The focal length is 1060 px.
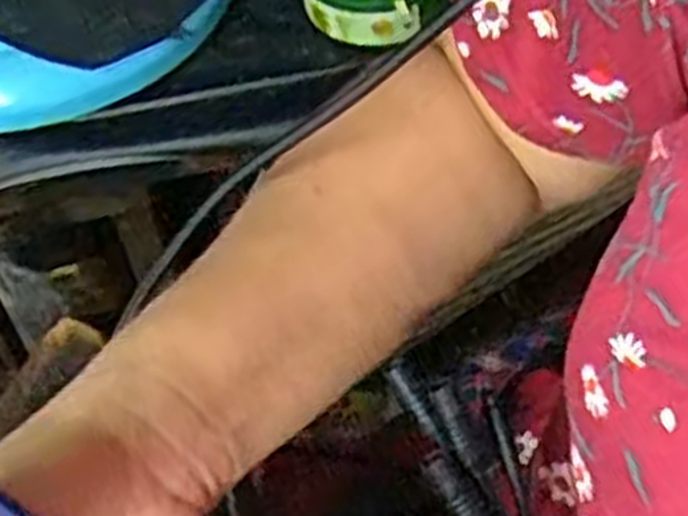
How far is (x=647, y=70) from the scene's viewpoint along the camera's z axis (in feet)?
0.969

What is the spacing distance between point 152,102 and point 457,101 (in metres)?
0.370

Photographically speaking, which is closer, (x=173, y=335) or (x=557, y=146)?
(x=173, y=335)

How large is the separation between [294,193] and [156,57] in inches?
13.87

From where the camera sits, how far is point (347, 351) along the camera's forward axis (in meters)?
0.350

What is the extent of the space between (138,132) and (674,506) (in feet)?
1.630

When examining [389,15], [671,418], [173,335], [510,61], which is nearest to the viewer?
[671,418]

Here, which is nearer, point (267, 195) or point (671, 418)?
point (671, 418)

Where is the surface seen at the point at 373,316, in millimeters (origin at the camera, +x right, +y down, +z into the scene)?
(10, 20, 355)

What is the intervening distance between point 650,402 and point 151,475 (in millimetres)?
135

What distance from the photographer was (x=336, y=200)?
1.166 ft

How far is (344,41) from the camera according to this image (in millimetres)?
689

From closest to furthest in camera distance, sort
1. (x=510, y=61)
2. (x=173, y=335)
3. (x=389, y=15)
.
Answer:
(x=173, y=335) → (x=510, y=61) → (x=389, y=15)

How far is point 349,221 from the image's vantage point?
1.150 ft

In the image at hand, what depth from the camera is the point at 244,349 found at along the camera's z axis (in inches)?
12.43

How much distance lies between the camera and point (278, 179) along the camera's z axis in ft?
1.192

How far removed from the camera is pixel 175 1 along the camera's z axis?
0.718m

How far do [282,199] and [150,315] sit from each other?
65mm

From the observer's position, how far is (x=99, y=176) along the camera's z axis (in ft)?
2.395

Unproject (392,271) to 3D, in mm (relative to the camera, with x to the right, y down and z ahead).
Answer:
(16, 5, 357)

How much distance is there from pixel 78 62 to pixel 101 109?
0.103 feet

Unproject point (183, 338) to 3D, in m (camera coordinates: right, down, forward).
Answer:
(-0.046, 0.023, 0.309)

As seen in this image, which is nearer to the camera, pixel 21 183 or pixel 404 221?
pixel 404 221
